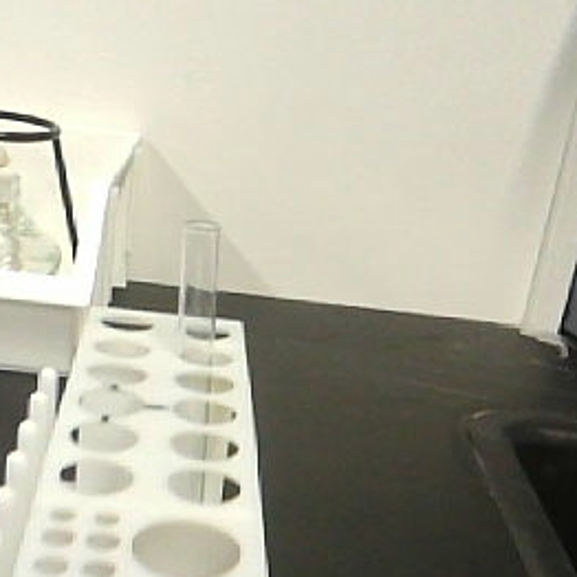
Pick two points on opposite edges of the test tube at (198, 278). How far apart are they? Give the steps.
Actual size ≈ 4.9 cm
Endpoints: (195, 338), (201, 221)
Apparent size = sqrt((201 - 195)^2 + (338 - 221)^2) = 117 px
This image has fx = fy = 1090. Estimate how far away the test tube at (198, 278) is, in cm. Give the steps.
Depth = focal length * actual size / apparent size = 1090 * 4.9 / 117 = 45.6 cm
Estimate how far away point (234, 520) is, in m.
0.321
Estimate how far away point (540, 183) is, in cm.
80.3
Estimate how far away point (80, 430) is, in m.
0.368
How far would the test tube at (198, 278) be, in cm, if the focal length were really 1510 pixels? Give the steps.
Depth = focal length * actual size / apparent size = 1510 * 4.9 / 117 = 63.2 cm
